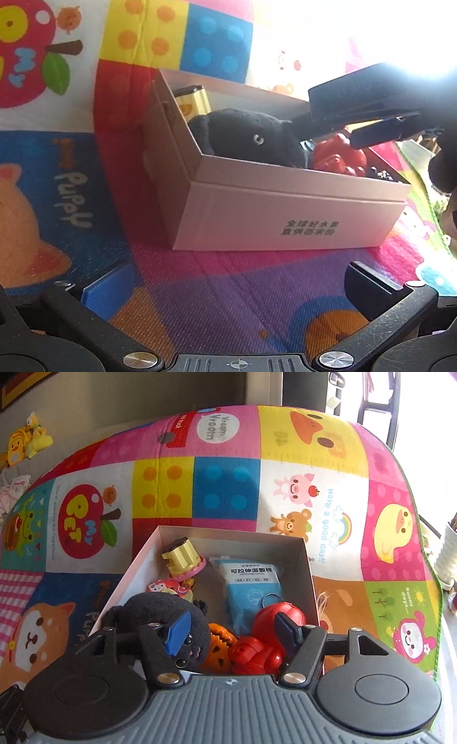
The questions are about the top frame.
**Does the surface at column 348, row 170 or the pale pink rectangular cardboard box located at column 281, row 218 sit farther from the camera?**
surface at column 348, row 170

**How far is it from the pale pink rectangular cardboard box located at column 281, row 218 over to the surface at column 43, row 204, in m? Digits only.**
0.160

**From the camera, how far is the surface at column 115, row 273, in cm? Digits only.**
11.9

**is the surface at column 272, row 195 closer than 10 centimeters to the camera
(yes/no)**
No

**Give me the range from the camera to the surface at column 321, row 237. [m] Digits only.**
0.244

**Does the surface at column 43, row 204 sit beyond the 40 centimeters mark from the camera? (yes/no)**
No

